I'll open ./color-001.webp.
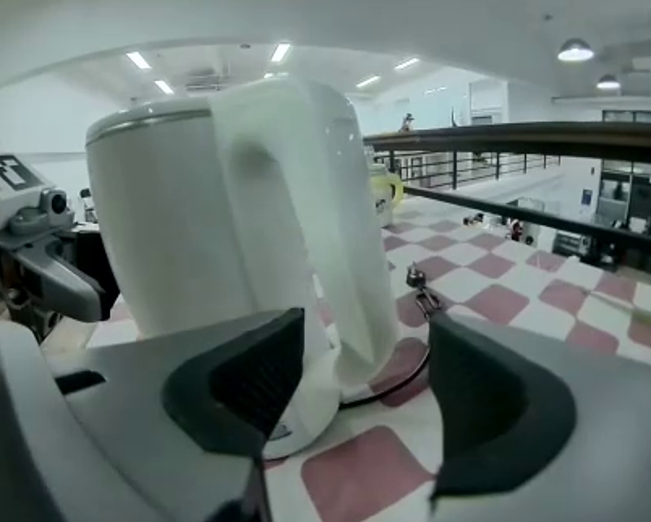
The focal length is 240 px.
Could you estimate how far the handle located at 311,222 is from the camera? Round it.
4 inches
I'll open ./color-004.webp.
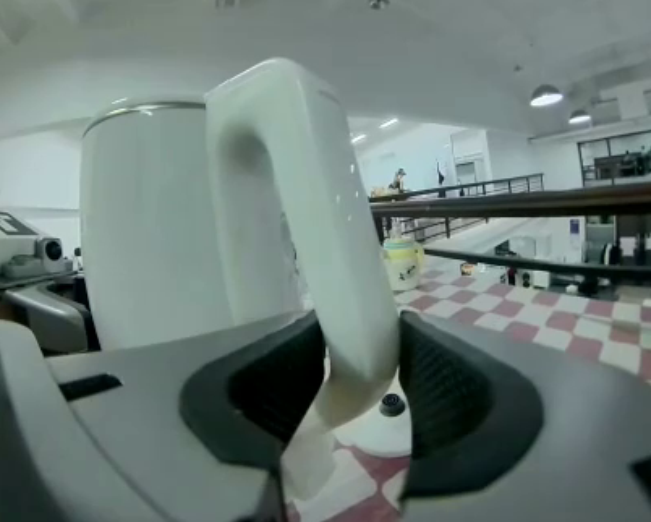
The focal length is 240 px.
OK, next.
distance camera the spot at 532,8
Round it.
52 inches
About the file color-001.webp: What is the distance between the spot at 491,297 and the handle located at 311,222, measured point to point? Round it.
13 inches
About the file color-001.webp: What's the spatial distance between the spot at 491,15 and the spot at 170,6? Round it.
166 inches
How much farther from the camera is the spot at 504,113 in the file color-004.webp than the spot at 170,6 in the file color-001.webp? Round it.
87 inches
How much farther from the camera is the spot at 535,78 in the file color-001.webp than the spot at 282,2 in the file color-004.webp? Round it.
42 inches
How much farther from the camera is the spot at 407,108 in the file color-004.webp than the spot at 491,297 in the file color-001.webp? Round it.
99 inches
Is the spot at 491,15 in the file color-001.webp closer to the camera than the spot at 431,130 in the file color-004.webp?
yes
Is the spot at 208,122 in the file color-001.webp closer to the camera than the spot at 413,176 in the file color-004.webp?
yes
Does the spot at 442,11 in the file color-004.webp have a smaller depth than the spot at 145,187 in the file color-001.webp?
no
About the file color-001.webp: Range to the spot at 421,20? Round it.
76 inches
